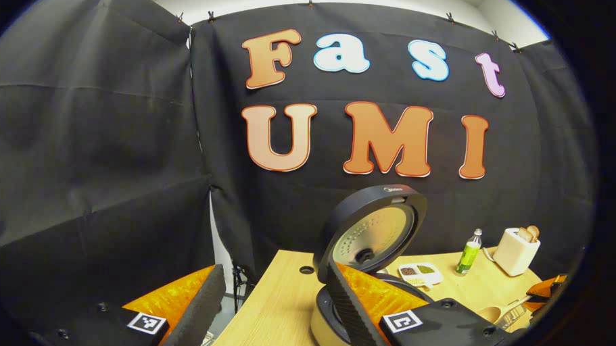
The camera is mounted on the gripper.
the surface at [138, 218] distance from viewpoint: 512 mm
camera proximity the surface at [113, 243] vs the rice cooker at [332, 333]: The rice cooker at [332, 333]
Euclidean the surface at [170, 200]–the rice cooker at [332, 333]: 723 mm
